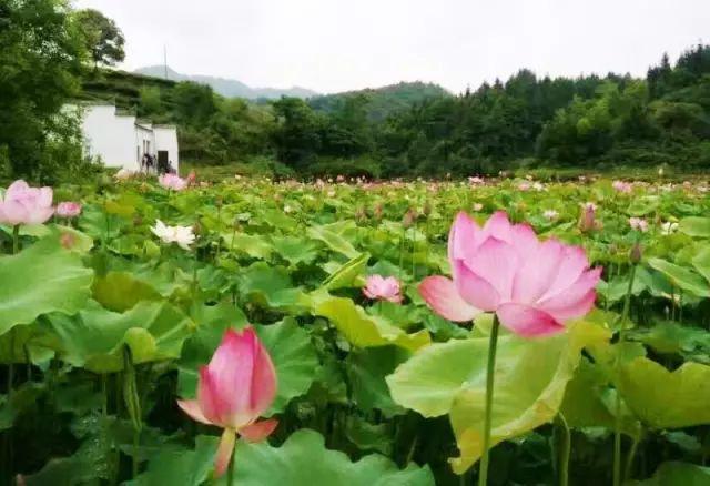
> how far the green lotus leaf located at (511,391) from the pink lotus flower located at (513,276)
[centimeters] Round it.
14cm.
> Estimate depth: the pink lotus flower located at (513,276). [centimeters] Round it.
140cm.
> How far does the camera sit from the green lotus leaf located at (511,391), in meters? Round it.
1.40m.
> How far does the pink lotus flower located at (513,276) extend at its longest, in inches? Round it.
8in.
